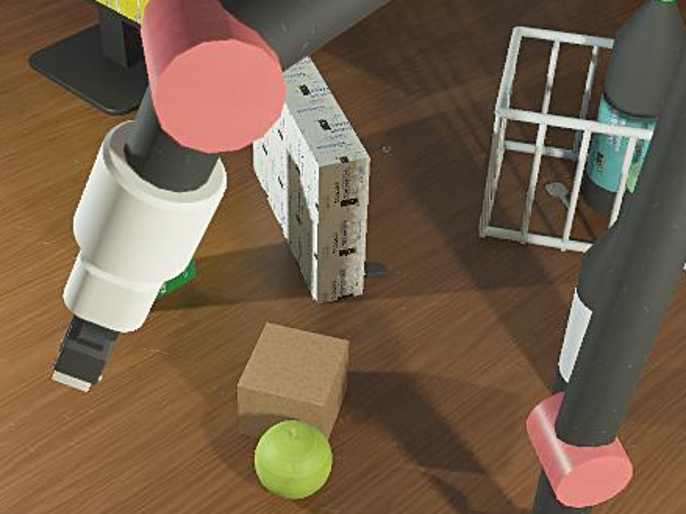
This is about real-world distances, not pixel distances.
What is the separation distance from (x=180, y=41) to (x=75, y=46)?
1233mm

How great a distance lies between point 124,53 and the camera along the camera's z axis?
5.297 feet

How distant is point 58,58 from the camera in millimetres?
1644

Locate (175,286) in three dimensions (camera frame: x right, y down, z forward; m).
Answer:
(-0.196, 0.035, 1.290)

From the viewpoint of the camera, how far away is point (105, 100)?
156.4 centimetres

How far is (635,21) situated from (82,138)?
0.747 metres

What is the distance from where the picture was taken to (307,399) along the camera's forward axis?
1.073 metres

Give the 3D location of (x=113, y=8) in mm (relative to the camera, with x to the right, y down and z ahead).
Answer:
(-327, -354, 1556)

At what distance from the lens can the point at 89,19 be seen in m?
1.753

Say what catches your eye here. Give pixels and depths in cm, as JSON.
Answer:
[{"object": "box", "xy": [292, 380], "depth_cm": 109.1}, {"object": "bottle", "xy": [635, 88], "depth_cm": 128.9}]

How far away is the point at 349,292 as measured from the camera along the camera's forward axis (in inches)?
50.58

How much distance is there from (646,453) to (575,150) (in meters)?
0.498

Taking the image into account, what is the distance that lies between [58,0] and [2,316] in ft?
2.416

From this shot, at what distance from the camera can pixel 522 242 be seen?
1.370 meters

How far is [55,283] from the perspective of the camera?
129.3cm
